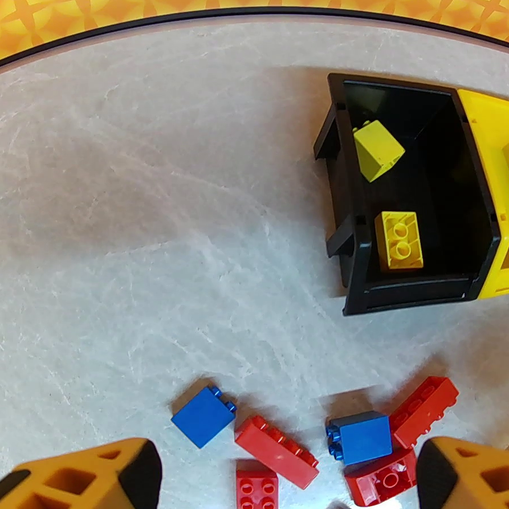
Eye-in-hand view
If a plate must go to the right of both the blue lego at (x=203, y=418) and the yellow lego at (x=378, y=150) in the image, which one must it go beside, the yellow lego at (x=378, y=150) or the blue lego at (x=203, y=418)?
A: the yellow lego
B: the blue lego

A: the yellow lego

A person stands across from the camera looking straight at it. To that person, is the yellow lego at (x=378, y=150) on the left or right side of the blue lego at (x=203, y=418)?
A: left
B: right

A: left

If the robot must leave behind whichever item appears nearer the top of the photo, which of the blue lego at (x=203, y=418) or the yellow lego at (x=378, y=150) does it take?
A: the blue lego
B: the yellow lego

A: the blue lego

